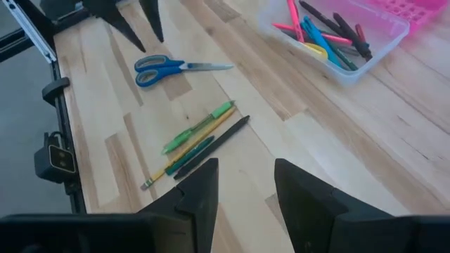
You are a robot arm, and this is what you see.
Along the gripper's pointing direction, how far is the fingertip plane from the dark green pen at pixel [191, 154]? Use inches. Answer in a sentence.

The axial distance from the jaws to the dark green pen at pixel [191, 154] is 8.4 in.

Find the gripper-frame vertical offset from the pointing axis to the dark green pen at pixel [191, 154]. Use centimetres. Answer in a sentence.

The up/down move of the end effector in its own frame that lines it up with the dark green pen at pixel [191, 154] is 10.2 cm down.

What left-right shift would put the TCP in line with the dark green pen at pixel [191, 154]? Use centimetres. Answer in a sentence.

The left-right offset of the dark green pen at pixel [191, 154] with respect to the end effector is 6.2 cm left.

